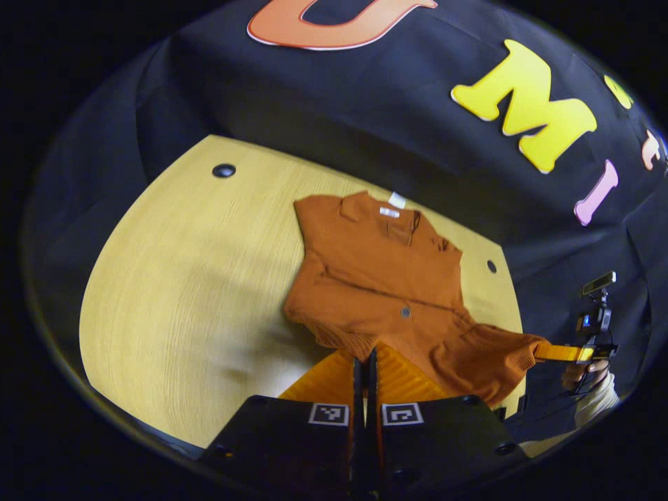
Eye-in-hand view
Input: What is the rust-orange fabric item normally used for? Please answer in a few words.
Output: Being worn as clothing
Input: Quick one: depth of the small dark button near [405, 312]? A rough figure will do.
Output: 38 cm
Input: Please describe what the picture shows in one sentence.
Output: A wide-angle view shows a rust-orange garment on a pale wooden table, with gripper fingers in the foreground, another gripper device held by a person at the right, and colourful letters on a dark backdrop.
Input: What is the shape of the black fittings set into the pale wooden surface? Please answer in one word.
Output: Round
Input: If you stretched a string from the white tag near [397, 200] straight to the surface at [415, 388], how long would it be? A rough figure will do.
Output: 54 cm
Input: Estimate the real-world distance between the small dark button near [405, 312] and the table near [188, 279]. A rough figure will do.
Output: 38 cm
